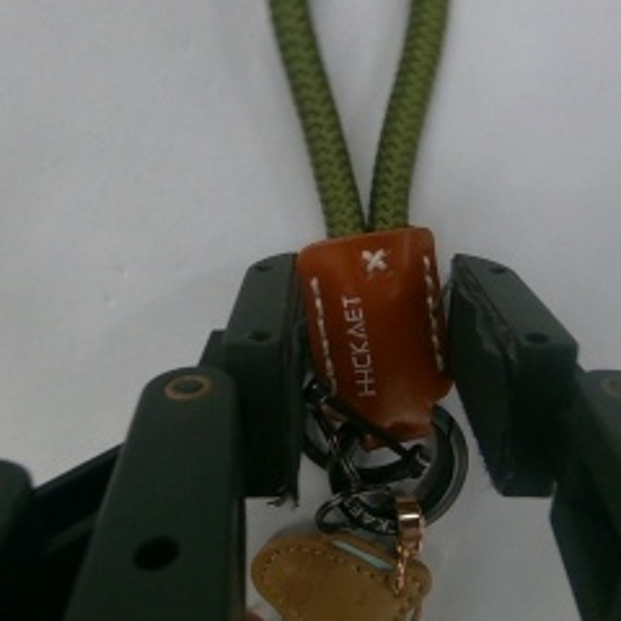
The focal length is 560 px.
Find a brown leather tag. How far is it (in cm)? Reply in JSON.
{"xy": [371, 280], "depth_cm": 8.9}
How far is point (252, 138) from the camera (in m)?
0.11
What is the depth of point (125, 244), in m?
0.11
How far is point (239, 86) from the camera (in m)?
0.10
